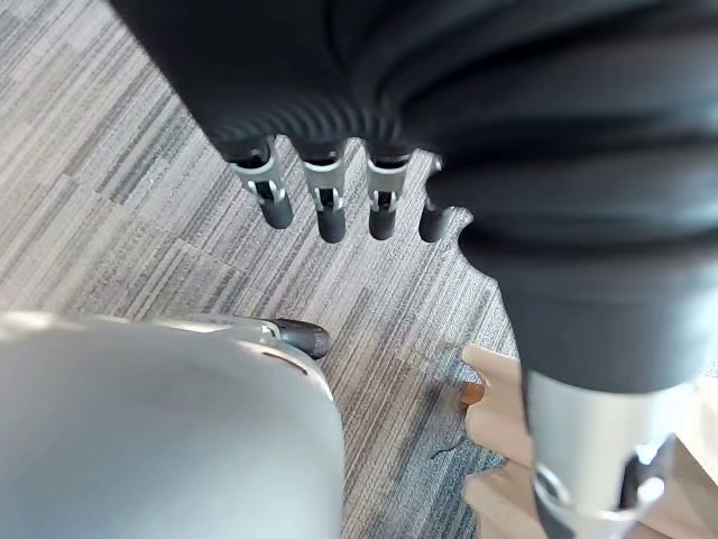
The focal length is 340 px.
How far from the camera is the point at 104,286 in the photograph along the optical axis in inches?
19.44

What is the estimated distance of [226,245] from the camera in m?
0.536

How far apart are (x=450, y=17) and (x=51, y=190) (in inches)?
26.13

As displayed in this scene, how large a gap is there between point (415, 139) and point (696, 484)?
0.336m

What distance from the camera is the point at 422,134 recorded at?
6.4cm

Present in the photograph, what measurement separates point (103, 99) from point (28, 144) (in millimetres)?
125

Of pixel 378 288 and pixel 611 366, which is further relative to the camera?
pixel 378 288

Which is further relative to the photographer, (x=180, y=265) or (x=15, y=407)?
(x=180, y=265)

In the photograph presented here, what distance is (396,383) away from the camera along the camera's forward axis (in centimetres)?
56.3

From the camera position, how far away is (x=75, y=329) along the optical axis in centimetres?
13.4

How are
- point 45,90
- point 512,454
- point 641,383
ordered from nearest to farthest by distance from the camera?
point 641,383, point 512,454, point 45,90

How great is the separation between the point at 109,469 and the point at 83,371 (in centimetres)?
4.1

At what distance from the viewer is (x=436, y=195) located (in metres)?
0.067

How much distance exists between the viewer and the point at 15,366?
107 mm

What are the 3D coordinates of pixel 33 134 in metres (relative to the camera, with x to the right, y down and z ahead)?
(-0.500, -0.219, 0.498)

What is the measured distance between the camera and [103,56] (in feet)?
1.748

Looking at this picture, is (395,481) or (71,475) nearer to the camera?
(71,475)

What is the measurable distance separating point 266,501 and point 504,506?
1.159 ft

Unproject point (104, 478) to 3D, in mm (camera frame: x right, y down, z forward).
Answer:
(-68, 52, 88)

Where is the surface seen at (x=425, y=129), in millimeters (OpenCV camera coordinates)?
(11, -28, 62)

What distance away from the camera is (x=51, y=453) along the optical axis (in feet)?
0.287

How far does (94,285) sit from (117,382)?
19.24 inches

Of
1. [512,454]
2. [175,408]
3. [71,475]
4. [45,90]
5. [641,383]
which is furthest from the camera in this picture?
[45,90]
